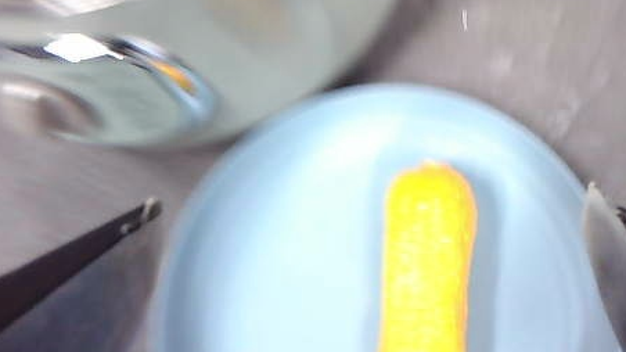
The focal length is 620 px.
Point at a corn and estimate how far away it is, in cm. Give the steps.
Location: (431, 208)
Edge pixels: (383, 293), (467, 298)
Size in the image = √((467 − 383)² + (298 − 293)²) = 84 px
Physical size ≈ 3.5 cm
Distance from the camera = focal length × physical size ÷ size in the image = 620 × 3.5 ÷ 84 = 25.8 cm
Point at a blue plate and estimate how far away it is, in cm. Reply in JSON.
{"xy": [265, 319], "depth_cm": 28.6}
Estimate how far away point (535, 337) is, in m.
0.265
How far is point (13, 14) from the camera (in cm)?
22.4
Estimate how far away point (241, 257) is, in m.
0.299
